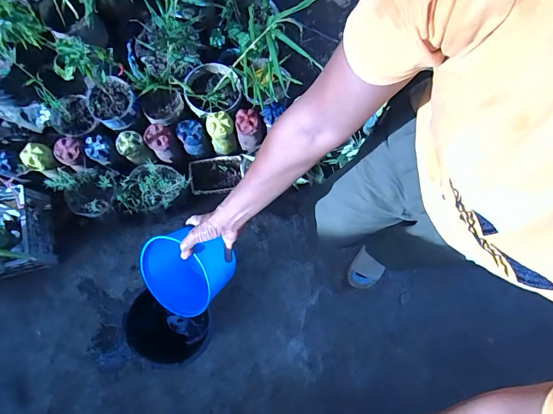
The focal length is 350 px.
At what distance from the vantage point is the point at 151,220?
136.7 centimetres

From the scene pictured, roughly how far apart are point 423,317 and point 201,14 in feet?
4.318

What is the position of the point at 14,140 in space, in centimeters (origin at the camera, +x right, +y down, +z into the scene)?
(-102.6, -26.1, 138.6)

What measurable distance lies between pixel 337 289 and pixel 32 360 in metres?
1.114

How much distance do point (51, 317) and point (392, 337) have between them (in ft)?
4.075

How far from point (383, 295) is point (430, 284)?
0.182 metres

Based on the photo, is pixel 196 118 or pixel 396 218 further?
pixel 196 118

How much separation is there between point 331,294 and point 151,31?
1.134 m

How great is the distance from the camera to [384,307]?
4.220 feet

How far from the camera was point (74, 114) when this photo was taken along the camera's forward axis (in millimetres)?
1300

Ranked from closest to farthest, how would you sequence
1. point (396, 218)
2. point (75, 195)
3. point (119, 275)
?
point (396, 218) → point (75, 195) → point (119, 275)

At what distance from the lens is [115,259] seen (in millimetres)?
1337

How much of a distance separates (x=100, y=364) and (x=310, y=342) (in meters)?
0.756

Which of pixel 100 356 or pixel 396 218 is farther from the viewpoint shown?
pixel 100 356

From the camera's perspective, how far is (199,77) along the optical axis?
1.281 meters

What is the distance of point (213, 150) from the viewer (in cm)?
133.0

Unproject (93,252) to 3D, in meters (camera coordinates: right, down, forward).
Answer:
(-0.701, 0.173, 1.353)

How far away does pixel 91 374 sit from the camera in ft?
4.126

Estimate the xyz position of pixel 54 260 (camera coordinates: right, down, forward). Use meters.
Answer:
(-0.837, 0.203, 1.330)

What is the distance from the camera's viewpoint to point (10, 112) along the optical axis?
1265 millimetres

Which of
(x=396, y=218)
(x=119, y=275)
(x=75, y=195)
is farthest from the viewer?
(x=119, y=275)

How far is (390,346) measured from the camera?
127.9 centimetres

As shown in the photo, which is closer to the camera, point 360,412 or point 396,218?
point 396,218
